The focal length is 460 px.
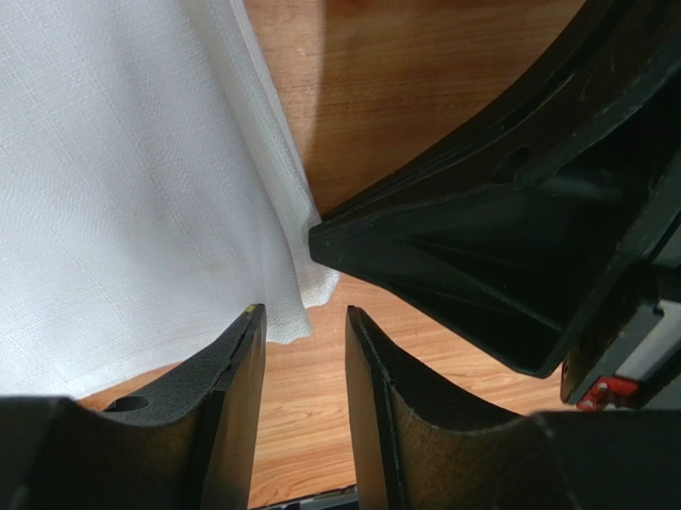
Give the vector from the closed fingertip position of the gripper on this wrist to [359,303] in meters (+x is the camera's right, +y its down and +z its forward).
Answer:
(0.019, 0.000, 0.043)

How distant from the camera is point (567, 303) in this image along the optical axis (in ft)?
0.37

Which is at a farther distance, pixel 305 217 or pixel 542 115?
pixel 305 217

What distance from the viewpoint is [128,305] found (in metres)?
0.16

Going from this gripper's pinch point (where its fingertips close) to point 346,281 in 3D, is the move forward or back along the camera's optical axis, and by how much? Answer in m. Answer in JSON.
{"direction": "forward", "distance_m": 0.034}

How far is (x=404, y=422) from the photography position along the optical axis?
65 mm

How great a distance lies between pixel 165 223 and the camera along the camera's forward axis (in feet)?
0.48

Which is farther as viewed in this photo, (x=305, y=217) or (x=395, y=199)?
(x=305, y=217)

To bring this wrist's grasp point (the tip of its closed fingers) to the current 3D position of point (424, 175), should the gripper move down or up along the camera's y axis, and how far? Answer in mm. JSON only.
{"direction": "up", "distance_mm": 40}

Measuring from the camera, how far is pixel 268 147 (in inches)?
5.43

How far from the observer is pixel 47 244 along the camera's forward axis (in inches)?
5.38

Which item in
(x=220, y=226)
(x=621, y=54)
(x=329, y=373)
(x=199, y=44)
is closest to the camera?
(x=621, y=54)

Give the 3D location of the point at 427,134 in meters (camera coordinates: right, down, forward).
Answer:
(0.028, -0.040, 0.155)

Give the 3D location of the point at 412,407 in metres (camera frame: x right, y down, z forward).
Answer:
(0.011, 0.024, 0.073)

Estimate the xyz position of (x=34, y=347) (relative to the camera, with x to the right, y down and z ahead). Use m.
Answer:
(-0.110, 0.033, 0.156)

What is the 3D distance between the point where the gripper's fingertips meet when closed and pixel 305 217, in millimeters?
33

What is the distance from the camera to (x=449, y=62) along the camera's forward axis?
0.14 metres

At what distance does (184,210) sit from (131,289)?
37 mm

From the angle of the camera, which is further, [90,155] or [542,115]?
[90,155]

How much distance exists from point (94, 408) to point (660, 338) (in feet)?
0.63

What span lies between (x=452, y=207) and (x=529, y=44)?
73 mm

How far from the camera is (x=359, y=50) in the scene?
13.2 cm

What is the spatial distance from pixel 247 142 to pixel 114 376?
0.350ft

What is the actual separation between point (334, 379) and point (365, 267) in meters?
0.09

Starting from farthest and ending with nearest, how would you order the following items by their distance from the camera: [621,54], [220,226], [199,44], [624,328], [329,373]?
[329,373] → [220,226] → [199,44] → [624,328] → [621,54]

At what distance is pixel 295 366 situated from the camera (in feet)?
0.66

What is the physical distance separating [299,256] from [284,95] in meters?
0.06
